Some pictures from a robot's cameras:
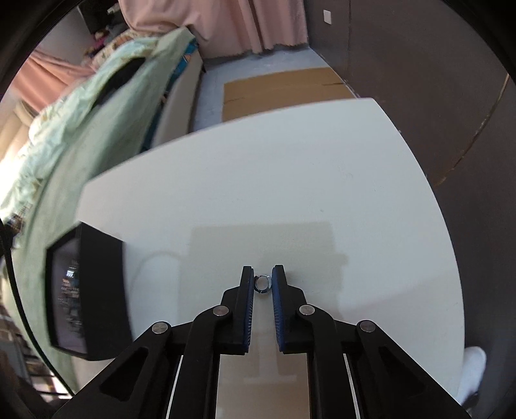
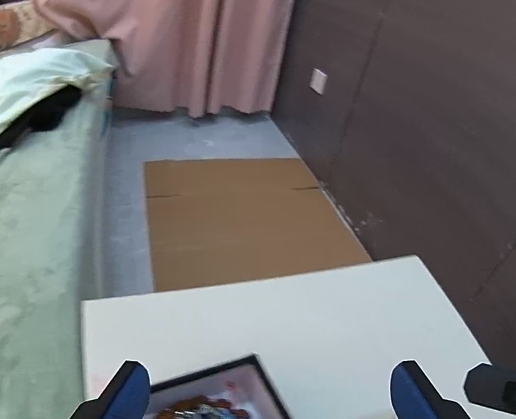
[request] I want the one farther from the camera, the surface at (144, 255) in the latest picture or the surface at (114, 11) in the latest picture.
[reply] the surface at (114, 11) in the latest picture
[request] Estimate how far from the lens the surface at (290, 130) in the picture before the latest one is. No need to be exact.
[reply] about 18 centimetres
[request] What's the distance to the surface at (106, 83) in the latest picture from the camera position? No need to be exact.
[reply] about 104 centimetres
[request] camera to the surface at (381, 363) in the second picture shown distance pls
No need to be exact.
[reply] about 33 centimetres
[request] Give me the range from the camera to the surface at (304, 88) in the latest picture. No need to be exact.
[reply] about 150 centimetres
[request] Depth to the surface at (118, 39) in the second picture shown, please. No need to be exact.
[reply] about 131 centimetres
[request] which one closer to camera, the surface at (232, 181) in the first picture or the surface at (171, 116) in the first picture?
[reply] the surface at (232, 181) in the first picture
